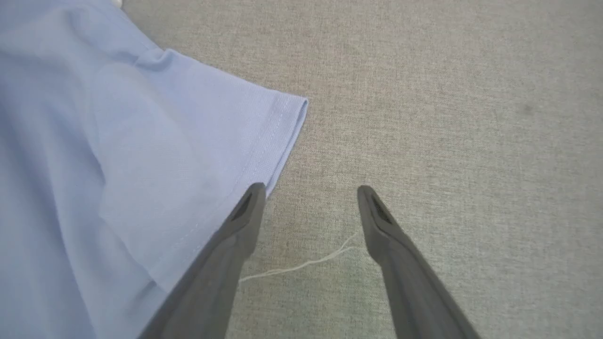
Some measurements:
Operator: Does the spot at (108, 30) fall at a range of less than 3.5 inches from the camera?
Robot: No.
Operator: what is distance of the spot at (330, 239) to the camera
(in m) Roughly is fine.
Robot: Roughly 0.13 metres.
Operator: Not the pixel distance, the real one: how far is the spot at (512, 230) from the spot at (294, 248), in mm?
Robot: Roughly 135 millimetres.
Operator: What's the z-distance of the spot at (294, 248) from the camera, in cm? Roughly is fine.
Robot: Roughly 13 centimetres.
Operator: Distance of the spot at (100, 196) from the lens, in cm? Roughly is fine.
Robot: Roughly 13 centimetres.
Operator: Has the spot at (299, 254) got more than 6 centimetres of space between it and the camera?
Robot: Yes.
